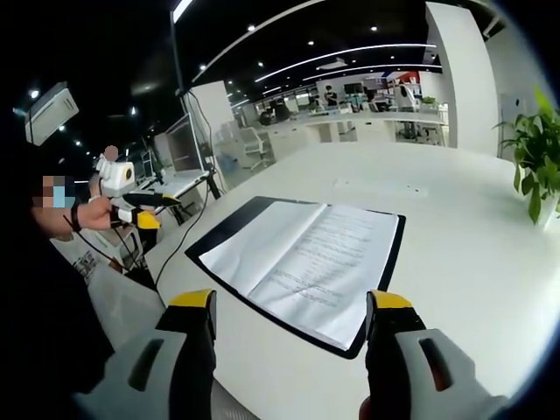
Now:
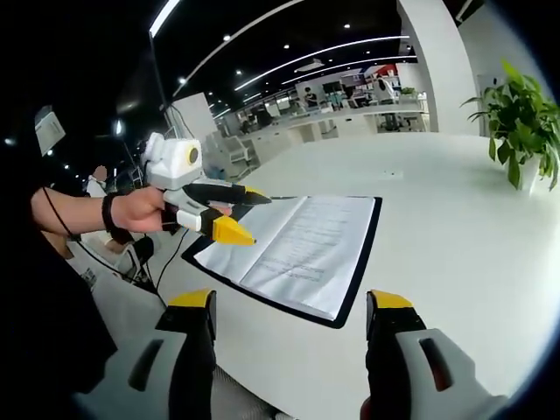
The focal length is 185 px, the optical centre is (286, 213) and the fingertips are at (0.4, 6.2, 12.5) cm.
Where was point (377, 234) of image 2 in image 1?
[399, 258]
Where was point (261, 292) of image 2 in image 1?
[271, 311]
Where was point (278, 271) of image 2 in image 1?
[292, 289]
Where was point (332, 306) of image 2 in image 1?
[347, 336]
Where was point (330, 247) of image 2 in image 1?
[349, 267]
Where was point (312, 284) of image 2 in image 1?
[328, 310]
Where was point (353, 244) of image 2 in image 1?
[374, 267]
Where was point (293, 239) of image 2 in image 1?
[309, 253]
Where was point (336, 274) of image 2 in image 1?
[354, 301]
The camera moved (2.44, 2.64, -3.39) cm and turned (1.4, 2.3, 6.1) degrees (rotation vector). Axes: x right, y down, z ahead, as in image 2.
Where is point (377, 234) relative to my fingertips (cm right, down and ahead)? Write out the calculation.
Same point in image 1: (399, 258)
Lens distortion: too large to triangulate
Depth ≈ 31.1 cm
Right of the camera ≈ 16.7 cm
Down from the camera ≈ 3.9 cm
From the fingertips = (right, down, depth) - fingertips = (16.7, 3.9, 31.1) - (0.4, 6.2, 12.5) = (16.3, -2.3, 18.6) cm
Would the fingertips close on that exact spot? no
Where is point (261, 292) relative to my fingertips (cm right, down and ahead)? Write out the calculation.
Same point in image 1: (271, 311)
Lens distortion: too large to triangulate
Depth ≈ 28.0 cm
Right of the camera ≈ -4.2 cm
Down from the camera ≈ 12.8 cm
From the fingertips = (right, down, depth) - fingertips = (-4.2, 12.8, 28.0) - (0.4, 6.2, 12.5) = (-4.6, 6.6, 15.5) cm
Would the fingertips close on that exact spot? no
